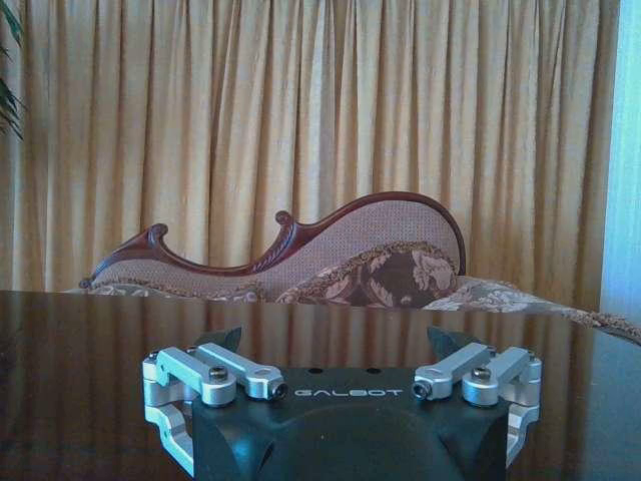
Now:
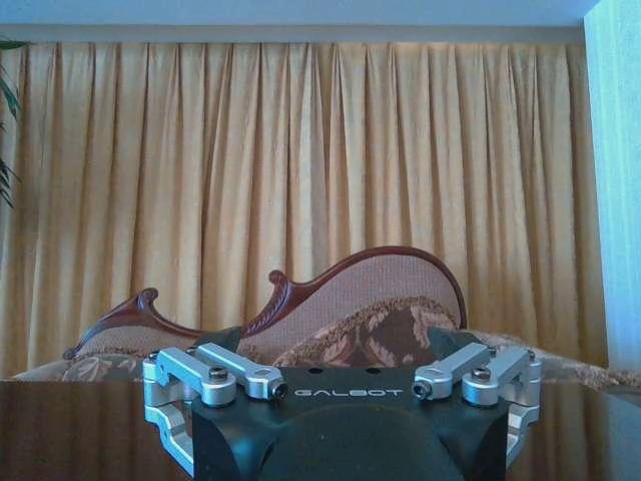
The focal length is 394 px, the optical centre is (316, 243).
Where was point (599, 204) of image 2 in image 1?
[611, 158]
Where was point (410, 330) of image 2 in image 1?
[410, 272]
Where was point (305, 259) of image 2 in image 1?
[312, 200]
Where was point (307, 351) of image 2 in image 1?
[310, 288]
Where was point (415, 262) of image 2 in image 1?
[419, 208]
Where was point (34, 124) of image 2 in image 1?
[38, 53]
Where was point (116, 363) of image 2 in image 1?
[130, 292]
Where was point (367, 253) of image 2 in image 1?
[372, 197]
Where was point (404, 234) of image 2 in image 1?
[411, 181]
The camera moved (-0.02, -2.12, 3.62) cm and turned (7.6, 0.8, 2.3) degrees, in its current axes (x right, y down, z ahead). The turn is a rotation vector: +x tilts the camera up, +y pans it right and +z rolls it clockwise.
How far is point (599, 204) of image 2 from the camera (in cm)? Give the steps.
In image 1: (611, 158)
Lens distortion: small
Corrected for the turn = (611, 158) rotated by (-7.6, -0.8, -2.3) degrees = (594, 201)
Disparity in x = 594 − 599 = -5 px, too small to triangulate
Depth ≈ 186.4 cm
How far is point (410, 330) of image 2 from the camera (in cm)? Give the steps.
In image 1: (410, 272)
Lens distortion: small
Corrected for the turn = (410, 272) rotated by (-7.6, -0.8, -2.3) degrees = (408, 321)
Disparity in y = 321 − 330 = -9 px, too small to triangulate
Depth ≈ 140.2 cm
